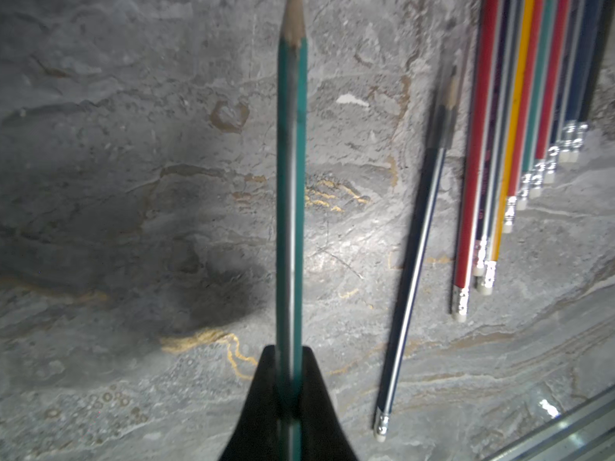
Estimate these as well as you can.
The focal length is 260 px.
Operator: How far away from the viewer does the surface at x=125, y=151 sit? Tell me briefly.
Robot: The surface at x=125, y=151 is at a depth of 3.5 inches.
Operator: Please tell me the depth of the surface at x=98, y=440 as seen from the camera. Tell me briefly.
Robot: The camera depth at the surface at x=98, y=440 is 4.5 inches.
Operator: 10 inches — is the surface at x=16, y=396 closer than that to the camera?
Robot: Yep.
Operator: How do the surface at x=34, y=69 and the surface at x=512, y=395 compare, which is closer to the camera? Use a full sentence.
Robot: Comparing the surface at x=34, y=69 with the surface at x=512, y=395, the nearer to the camera is the surface at x=34, y=69.
Operator: What's the depth of the surface at x=317, y=397 in this frame? Use a full sentence.
Robot: From the lens, the surface at x=317, y=397 is about 2.8 inches away.
Operator: Can you measure the surface at x=427, y=239 to the surface at x=125, y=151? Use a full sentence.
Robot: Going straight from the surface at x=427, y=239 to the surface at x=125, y=151 covers 5.5 inches.
